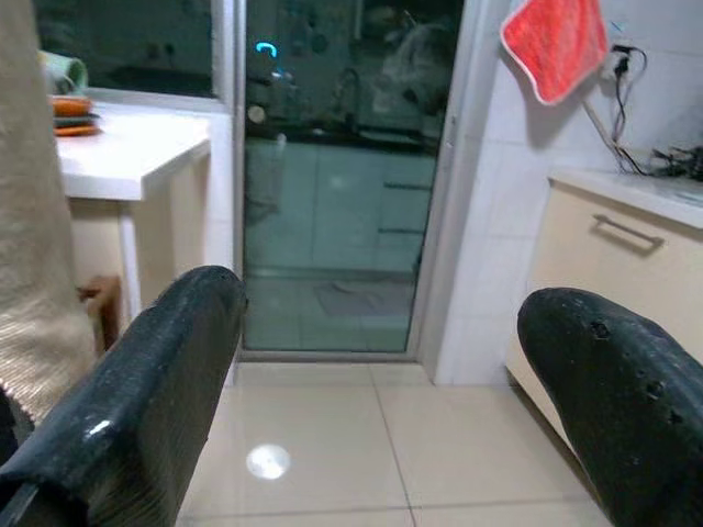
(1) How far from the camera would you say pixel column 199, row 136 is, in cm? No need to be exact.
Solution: 100 cm
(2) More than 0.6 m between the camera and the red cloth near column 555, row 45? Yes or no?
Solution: yes
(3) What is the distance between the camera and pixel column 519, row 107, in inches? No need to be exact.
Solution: 44 in
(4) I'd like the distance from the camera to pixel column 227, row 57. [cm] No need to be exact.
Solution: 105 cm
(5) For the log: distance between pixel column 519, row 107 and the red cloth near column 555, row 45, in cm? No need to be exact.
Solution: 16 cm
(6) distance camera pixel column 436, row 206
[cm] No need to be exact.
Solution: 134 cm
